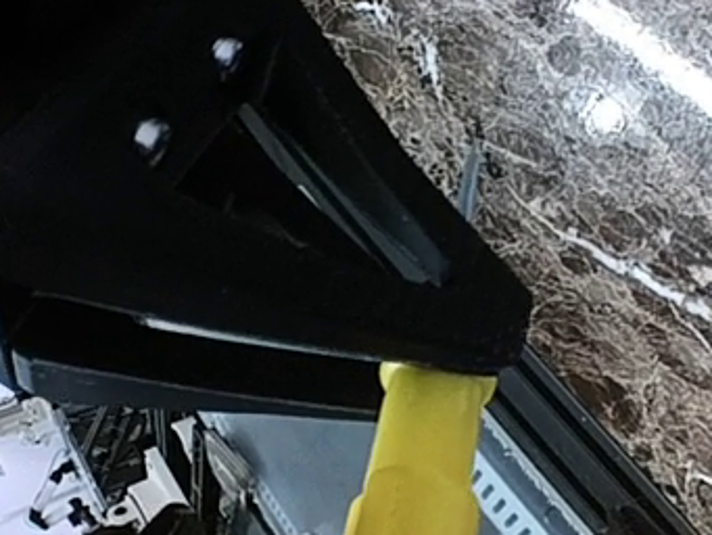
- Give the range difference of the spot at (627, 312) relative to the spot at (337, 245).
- Around 150 millimetres, I think.
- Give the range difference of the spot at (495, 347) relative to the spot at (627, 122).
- Around -135 millimetres, I think.
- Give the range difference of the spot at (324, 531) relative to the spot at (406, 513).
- Around 548 millimetres, I think.
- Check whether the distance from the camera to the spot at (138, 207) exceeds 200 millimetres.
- nope
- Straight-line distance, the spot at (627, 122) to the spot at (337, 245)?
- 165 millimetres or so.
